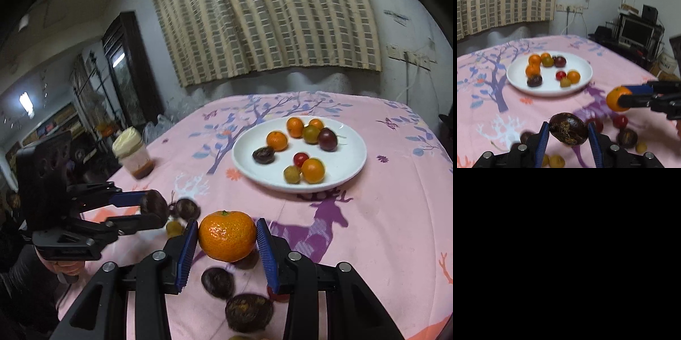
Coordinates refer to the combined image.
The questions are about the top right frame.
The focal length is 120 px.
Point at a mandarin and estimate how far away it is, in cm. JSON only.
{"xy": [614, 101], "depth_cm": 15.5}
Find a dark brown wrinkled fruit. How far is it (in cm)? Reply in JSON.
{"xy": [568, 128], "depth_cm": 10.5}
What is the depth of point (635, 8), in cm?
110.9
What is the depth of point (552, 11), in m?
0.847
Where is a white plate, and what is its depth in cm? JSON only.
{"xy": [583, 64], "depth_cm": 39.3}
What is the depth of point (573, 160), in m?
0.178
